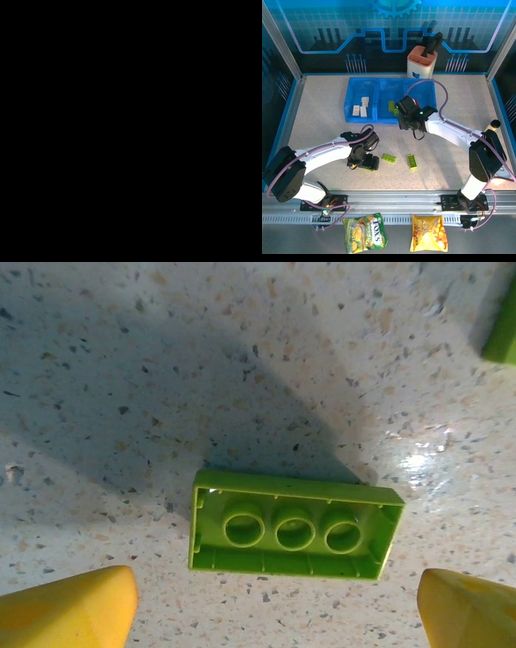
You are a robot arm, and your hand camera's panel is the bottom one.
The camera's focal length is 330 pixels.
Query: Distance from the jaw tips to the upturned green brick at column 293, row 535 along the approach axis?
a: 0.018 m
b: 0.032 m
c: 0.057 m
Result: a
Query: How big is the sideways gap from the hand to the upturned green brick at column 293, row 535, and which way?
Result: right 0.005 m
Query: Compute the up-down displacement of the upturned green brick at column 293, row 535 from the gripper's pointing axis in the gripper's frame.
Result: up 0.003 m
